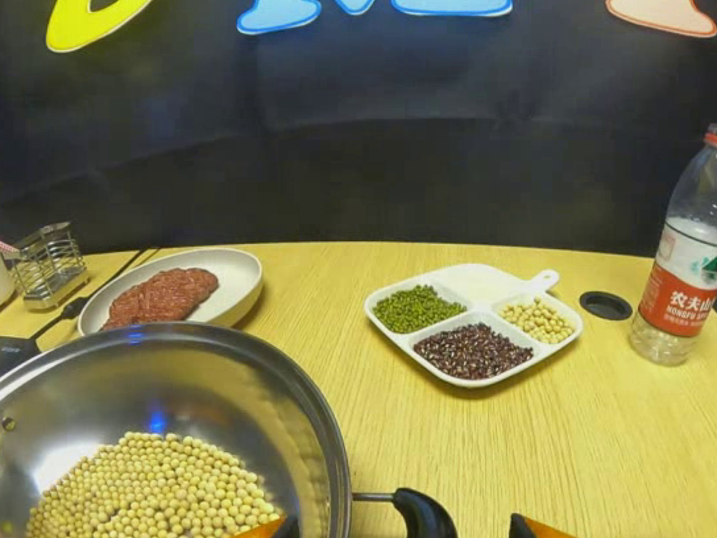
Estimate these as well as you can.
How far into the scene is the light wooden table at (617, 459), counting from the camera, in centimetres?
Approx. 20.3 cm
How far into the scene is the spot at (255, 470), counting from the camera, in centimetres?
Approx. 21.4 cm
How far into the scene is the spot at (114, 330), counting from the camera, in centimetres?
Approx. 26.1 cm
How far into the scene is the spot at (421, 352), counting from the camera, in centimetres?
Approx. 31.8 cm
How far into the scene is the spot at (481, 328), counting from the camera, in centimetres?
Approx. 34.4 cm
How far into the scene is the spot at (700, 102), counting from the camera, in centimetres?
Approx. 40.8 cm
